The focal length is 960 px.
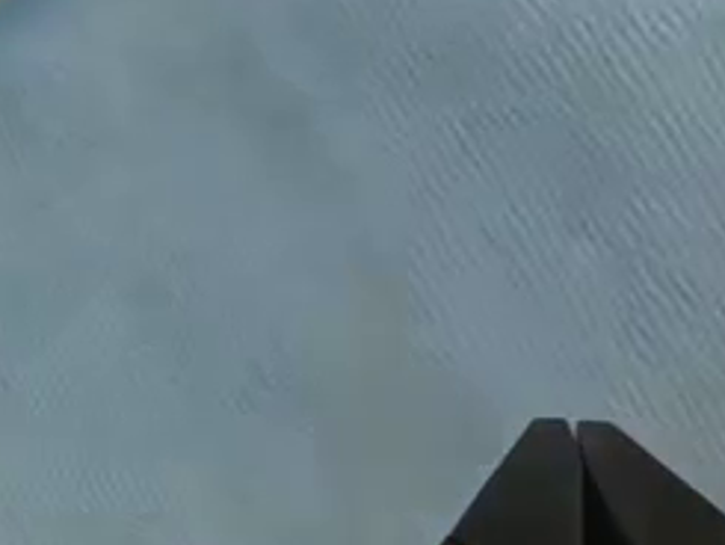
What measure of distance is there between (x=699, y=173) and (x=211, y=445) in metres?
0.093

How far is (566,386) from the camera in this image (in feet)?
0.487

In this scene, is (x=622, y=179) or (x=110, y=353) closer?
(x=622, y=179)

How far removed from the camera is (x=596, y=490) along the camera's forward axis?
0.084 m

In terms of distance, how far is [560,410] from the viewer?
0.487 feet

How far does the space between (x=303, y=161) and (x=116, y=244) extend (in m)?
0.038

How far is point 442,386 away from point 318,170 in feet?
0.139

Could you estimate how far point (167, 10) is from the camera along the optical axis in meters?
0.178

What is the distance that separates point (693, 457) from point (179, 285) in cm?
9.2

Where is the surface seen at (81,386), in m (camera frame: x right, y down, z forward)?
(-0.049, 0.020, 0.178)

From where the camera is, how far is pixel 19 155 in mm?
186

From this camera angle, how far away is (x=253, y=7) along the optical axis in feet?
0.566

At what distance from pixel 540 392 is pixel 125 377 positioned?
7.4 cm

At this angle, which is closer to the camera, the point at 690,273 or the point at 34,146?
the point at 690,273

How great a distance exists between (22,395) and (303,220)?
0.062 m

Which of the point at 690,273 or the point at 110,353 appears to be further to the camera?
the point at 110,353

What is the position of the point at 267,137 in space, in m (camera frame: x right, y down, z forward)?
(-0.016, -0.023, 0.170)

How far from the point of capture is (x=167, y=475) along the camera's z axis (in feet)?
0.561

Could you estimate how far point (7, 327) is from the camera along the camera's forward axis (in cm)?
18.4

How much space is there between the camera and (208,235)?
172mm

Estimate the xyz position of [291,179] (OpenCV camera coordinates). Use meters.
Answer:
(-0.011, -0.016, 0.168)
